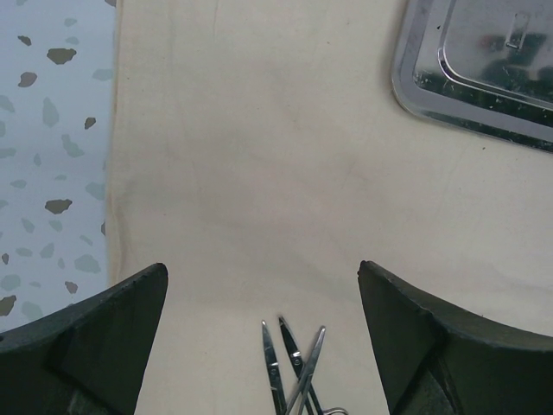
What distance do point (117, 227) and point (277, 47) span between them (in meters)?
0.177

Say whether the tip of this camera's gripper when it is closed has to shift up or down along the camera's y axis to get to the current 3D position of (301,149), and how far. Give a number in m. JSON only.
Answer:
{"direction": "up", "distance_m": 0.071}

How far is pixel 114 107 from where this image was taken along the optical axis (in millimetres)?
239

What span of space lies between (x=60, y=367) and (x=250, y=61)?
220 millimetres

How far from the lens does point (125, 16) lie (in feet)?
0.747

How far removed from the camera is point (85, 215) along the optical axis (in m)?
0.255

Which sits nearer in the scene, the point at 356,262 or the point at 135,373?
the point at 135,373

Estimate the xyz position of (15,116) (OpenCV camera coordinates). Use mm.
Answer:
(-190, -67, 237)

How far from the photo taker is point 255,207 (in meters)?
0.261

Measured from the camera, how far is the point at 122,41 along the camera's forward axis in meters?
0.230

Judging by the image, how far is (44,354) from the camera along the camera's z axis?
6.9 cm

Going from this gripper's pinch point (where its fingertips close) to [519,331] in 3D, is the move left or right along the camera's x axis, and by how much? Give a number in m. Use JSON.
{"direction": "right", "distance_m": 0.060}

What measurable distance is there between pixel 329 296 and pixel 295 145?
5.01 inches

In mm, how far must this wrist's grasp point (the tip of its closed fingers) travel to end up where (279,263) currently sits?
126

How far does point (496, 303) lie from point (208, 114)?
293mm

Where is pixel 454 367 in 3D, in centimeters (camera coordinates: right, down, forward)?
(3.6, 3.3, 7.1)

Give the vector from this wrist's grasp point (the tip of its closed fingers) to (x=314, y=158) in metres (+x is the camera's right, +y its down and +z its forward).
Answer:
(0.033, -0.064, 0.110)

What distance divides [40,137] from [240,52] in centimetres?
15.7

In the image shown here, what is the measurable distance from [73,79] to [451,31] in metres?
0.277

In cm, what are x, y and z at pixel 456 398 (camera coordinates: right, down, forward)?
(3.7, 3.9, 7.0)

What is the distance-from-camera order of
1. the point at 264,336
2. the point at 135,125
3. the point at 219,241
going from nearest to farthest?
the point at 135,125 < the point at 219,241 < the point at 264,336

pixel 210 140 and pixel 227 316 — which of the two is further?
pixel 227 316

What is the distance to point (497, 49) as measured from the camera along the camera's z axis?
254mm

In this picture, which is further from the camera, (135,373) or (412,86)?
(412,86)

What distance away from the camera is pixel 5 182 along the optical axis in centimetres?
24.5

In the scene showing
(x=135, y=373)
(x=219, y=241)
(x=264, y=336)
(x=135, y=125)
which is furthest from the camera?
(x=264, y=336)

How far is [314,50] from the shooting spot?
0.243 meters
